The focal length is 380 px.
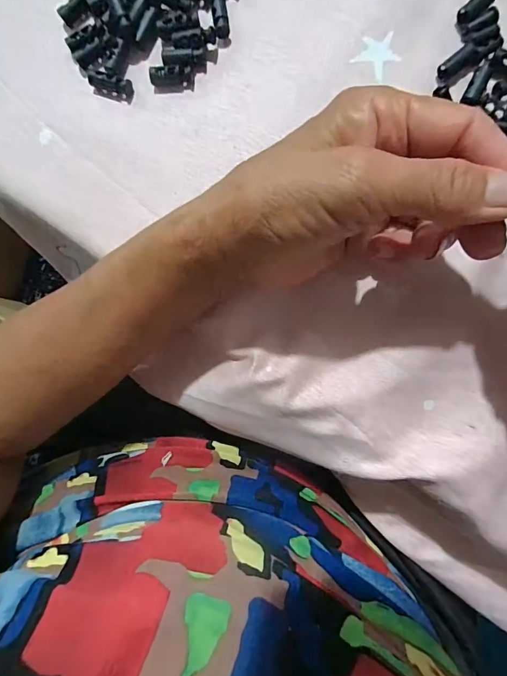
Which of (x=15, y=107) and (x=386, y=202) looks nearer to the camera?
(x=386, y=202)

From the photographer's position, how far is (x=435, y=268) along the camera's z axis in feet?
0.676

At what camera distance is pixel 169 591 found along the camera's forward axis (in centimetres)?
16.0

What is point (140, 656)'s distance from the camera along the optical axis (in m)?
0.142

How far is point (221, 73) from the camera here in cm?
22.3

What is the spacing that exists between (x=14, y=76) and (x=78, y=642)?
30.0 centimetres

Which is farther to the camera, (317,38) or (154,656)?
(317,38)

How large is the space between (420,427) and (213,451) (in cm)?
13.8

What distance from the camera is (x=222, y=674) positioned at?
14.3 centimetres

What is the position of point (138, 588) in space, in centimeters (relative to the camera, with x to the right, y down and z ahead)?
(-4.8, 10.4, 15.8)

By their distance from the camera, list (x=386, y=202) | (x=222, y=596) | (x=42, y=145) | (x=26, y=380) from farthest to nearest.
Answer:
(x=42, y=145) > (x=26, y=380) > (x=222, y=596) > (x=386, y=202)

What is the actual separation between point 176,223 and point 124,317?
5.3 centimetres

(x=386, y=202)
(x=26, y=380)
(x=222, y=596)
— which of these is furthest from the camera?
(x=26, y=380)

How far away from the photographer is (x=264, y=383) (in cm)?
21.7

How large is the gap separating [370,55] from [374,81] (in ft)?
0.047

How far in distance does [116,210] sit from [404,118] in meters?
0.161

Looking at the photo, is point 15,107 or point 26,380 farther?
point 15,107

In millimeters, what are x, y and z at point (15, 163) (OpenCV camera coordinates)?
(-144, -105, 233)

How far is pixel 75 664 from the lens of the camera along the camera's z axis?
135 millimetres

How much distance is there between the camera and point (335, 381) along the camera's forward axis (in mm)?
212

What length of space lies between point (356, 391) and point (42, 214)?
0.694 feet

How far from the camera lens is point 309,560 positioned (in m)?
0.221

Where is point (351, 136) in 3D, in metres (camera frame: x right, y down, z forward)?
(0.038, -0.077, 0.147)
